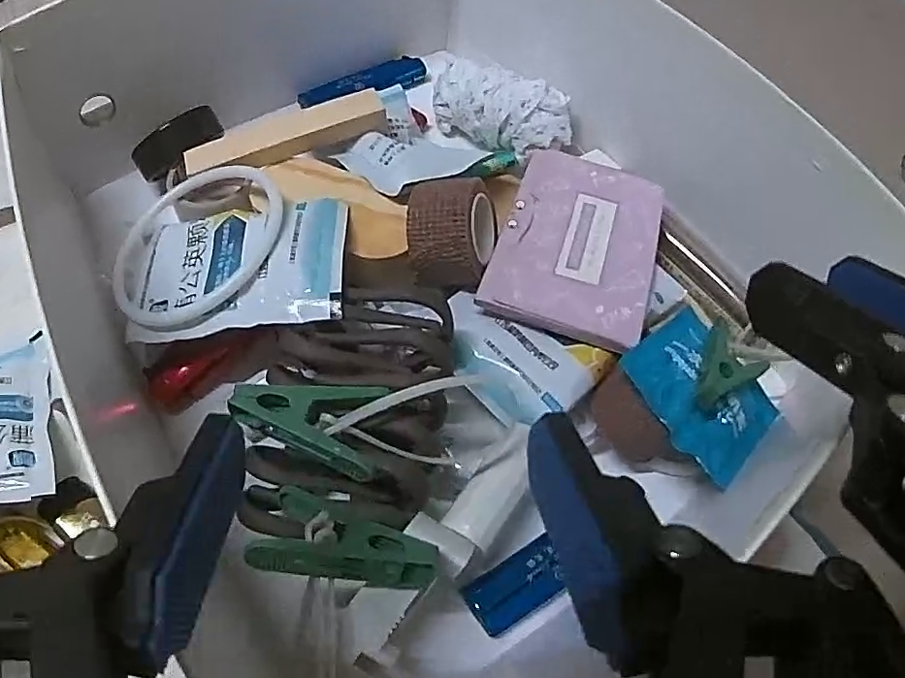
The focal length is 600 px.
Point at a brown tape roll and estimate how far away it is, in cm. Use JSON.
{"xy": [449, 224], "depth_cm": 22.1}
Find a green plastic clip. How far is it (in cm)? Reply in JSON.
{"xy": [282, 412], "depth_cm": 17.7}
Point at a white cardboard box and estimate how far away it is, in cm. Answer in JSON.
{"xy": [240, 22], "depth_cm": 28.2}
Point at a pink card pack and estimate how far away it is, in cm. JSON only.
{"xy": [573, 259], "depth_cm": 23.2}
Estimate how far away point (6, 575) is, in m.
0.067
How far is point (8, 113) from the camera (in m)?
0.178
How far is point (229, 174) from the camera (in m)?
0.253
